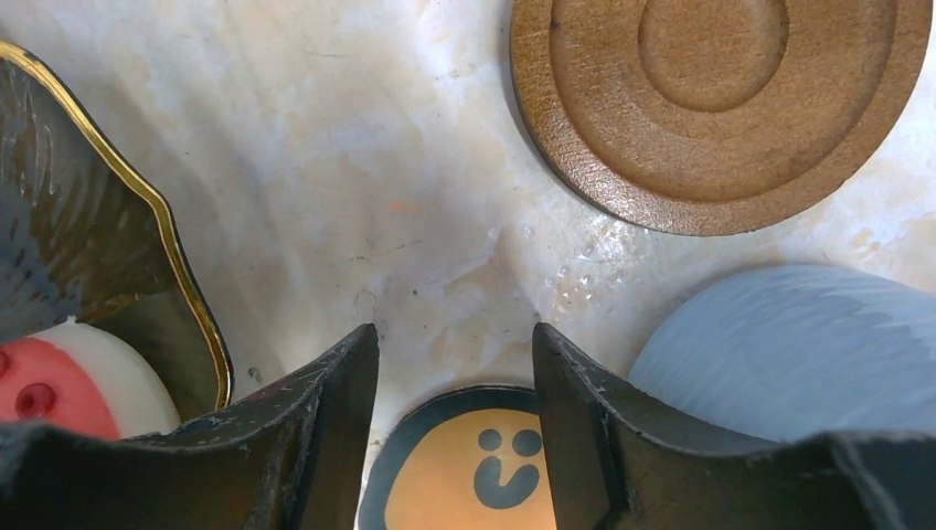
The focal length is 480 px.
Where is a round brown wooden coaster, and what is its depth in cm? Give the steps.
Position in the image: (710, 109)
Endpoints: (524, 117), (897, 117)
Apparent size = 897 - 524 = 373 px
Real size ≈ 10.1 cm
Distance from the camera = focal length · real size / apparent size = 480 · 10.1 / 373 = 13.0 cm
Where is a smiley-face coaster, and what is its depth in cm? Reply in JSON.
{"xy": [456, 479], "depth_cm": 15.9}
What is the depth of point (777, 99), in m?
0.133
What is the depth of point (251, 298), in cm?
15.3
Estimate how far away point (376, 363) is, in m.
0.141
